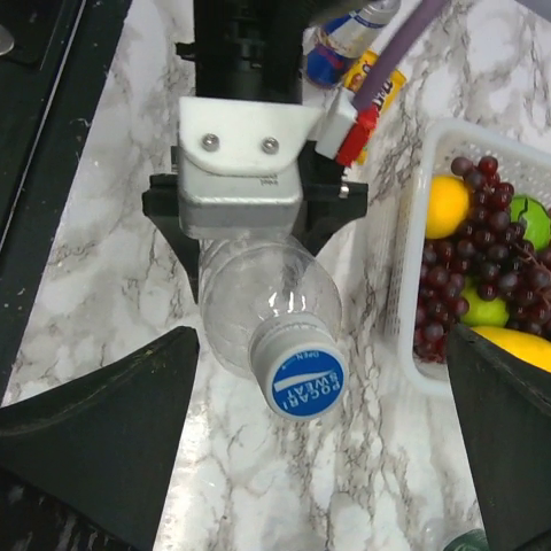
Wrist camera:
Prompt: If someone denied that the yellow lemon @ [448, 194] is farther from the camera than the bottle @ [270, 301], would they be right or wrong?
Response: Wrong

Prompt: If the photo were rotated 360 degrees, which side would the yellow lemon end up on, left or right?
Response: Right

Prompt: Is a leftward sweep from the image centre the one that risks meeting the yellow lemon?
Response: No

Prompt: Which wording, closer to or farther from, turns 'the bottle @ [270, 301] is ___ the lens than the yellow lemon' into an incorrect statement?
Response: Farther from

